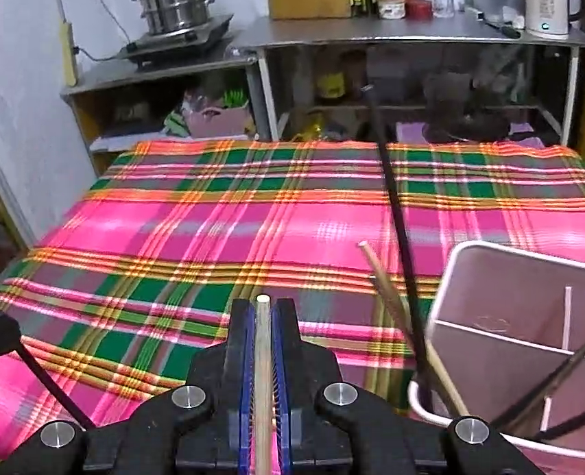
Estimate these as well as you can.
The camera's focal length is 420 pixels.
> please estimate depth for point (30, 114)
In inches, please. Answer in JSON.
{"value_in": 46.0}
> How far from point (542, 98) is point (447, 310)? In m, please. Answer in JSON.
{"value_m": 1.524}
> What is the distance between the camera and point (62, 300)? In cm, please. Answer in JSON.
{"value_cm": 42.0}
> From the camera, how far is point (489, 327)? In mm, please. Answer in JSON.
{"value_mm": 241}
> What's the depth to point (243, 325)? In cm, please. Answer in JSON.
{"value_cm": 10.8}
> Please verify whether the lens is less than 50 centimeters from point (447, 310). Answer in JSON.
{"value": true}
